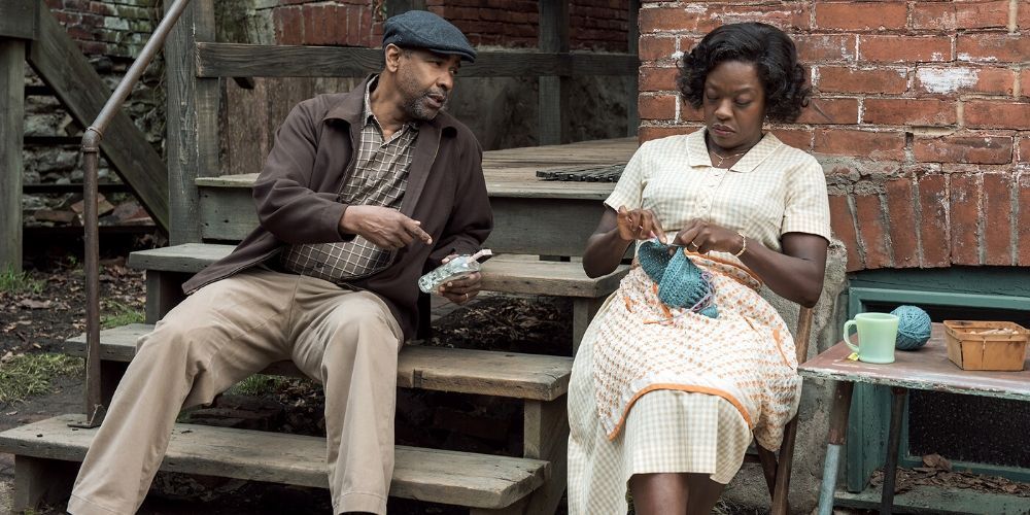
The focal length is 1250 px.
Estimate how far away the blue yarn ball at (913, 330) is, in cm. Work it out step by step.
Endpoints: (910, 304), (910, 351)
Physical size ≈ 10.8 cm
Size in pixels = 351 - 304 = 47 px
Depth = focal length · physical size / size in pixels = 1250 · 10.8 / 47 = 287.2 cm
